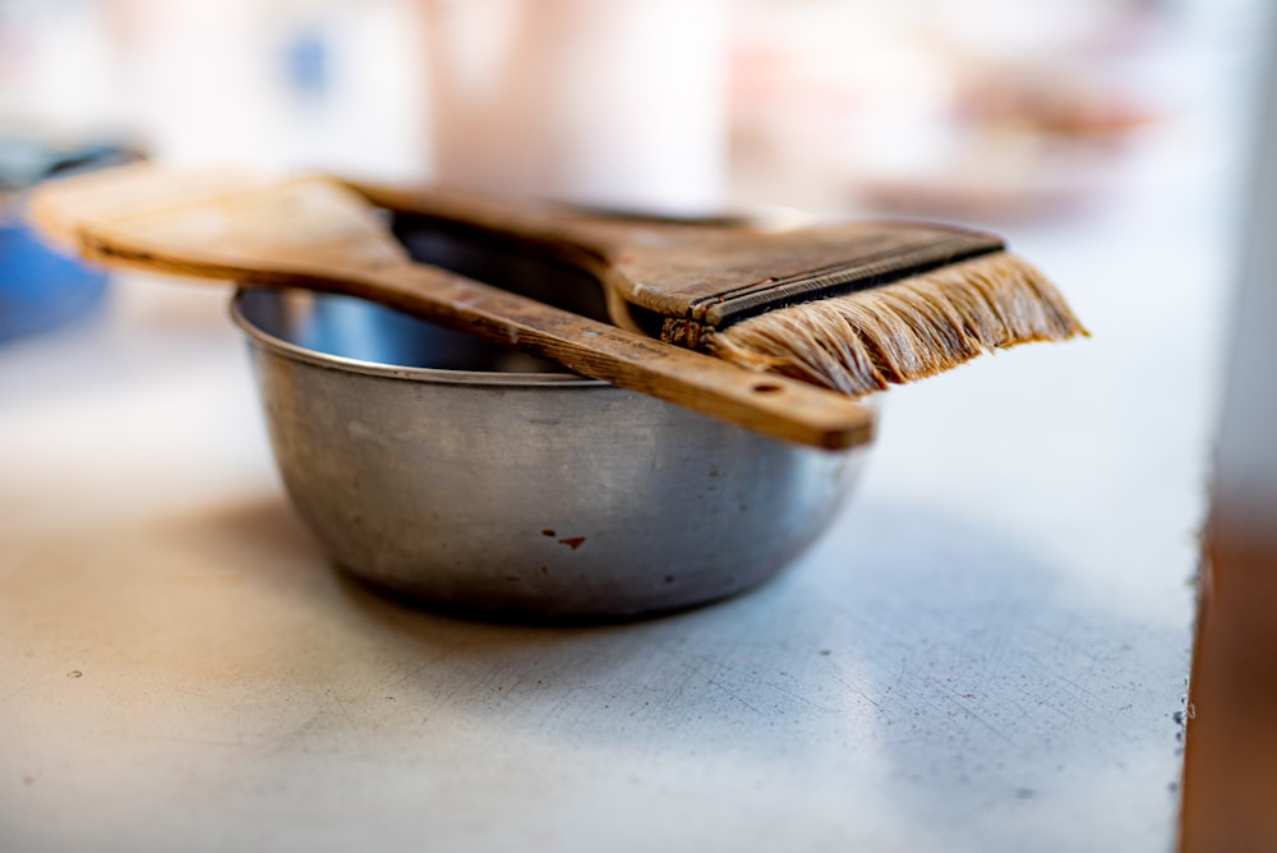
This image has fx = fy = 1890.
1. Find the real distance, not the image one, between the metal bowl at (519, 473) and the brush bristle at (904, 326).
9.6 cm
